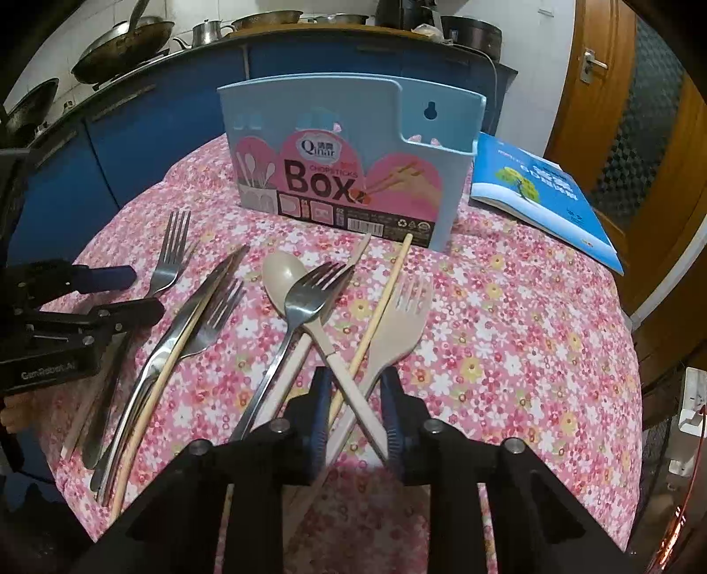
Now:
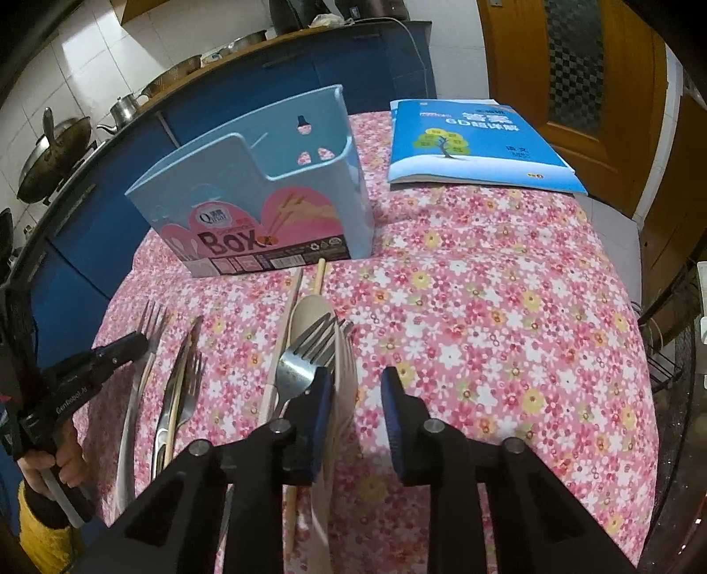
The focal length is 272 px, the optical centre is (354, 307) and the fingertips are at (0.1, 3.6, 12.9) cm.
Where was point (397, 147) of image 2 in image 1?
[479, 171]
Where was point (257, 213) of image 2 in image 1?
[367, 165]
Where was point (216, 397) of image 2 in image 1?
[247, 337]
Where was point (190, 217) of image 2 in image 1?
[288, 138]
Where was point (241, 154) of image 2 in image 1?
[387, 102]
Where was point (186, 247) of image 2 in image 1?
[257, 170]
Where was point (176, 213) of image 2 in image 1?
[272, 128]
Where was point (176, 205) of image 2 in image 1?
[277, 121]
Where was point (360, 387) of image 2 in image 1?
[427, 369]
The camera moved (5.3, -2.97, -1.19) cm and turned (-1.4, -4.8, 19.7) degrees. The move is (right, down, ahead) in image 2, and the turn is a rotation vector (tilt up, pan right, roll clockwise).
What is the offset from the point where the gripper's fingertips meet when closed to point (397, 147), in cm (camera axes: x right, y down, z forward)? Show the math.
Match in image 1: (479, 171)
Lens distortion: too large to triangulate
Estimated depth: about 24.6 cm
Right of the camera: about 4.5 cm
Down from the camera: about -16.7 cm
From the fingertips = (right, down, depth) - fingertips = (4.5, -16.7, 24.6) - (0.1, 3.6, 12.9) = (4.4, -20.3, 11.7) cm
Would closing now pinch that exact spot? no
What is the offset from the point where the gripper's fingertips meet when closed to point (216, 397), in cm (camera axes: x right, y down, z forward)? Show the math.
Match in image 1: (247, 337)
Lens distortion: too large to triangulate
Estimated depth: about 15.6 cm
Right of the camera: about -9.1 cm
Down from the camera: about 6.0 cm
From the fingertips = (right, down, depth) - fingertips = (-9.1, 6.0, 15.6) - (0.1, 3.6, 12.9) = (-9.2, 2.4, 2.7) cm
Would closing now pinch that exact spot? no
